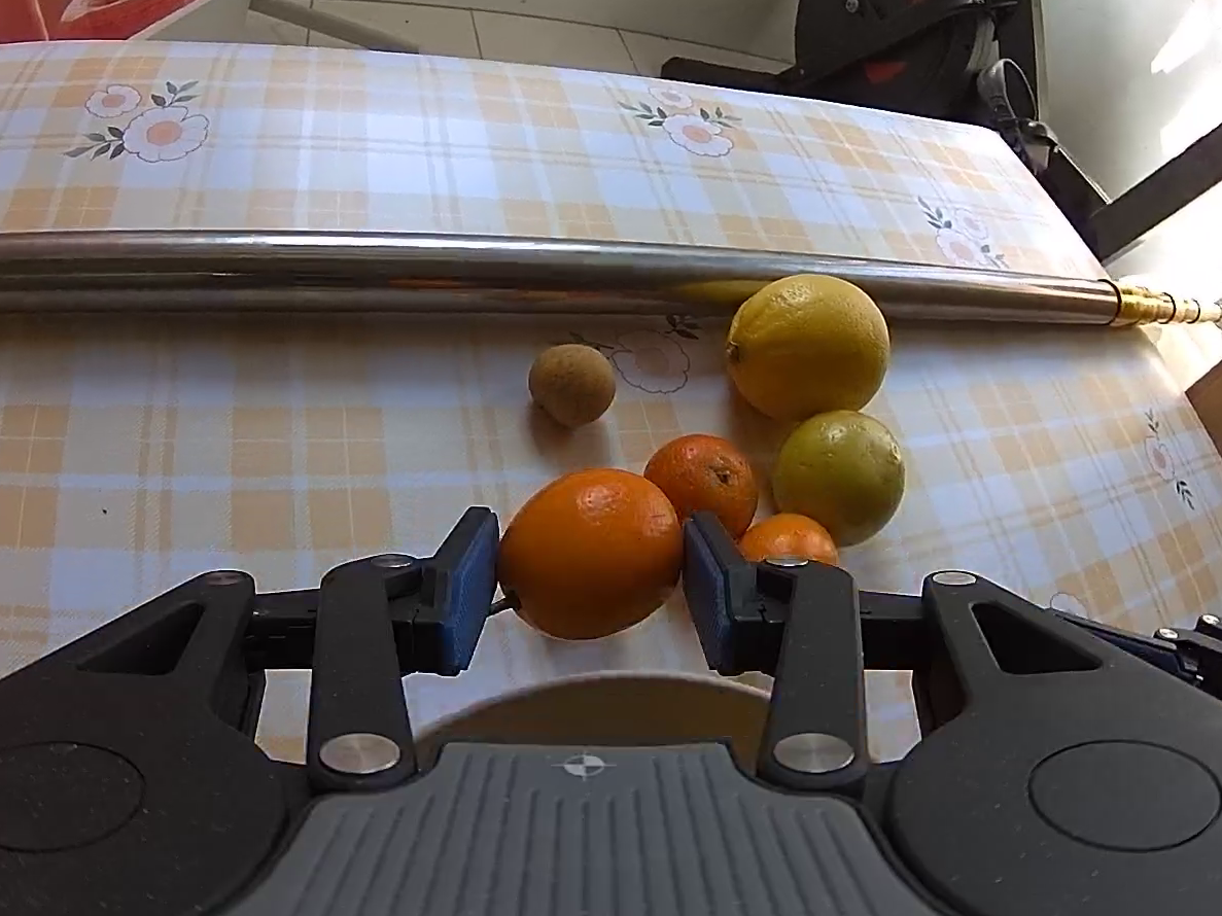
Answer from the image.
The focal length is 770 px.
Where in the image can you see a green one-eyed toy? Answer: Not in view
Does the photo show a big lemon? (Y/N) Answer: Y
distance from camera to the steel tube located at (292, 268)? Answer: Approximately 24.0cm
